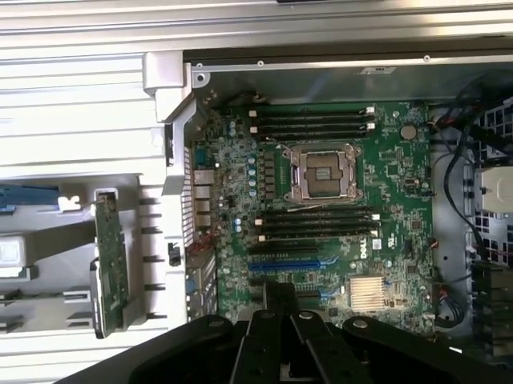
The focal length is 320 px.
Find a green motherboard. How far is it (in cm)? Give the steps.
Location: (349, 243)
Edges: (208, 220), (431, 216)
Apparent span = √((431 - 208)² + (220 - 216)²) = 223 px
Real span ≈ 29.0 cm
Depth = focal length × real span / apparent span = 320 × 29.0 / 223 = 41.6 cm
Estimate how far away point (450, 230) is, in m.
0.419
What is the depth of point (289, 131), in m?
0.405
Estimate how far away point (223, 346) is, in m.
0.103
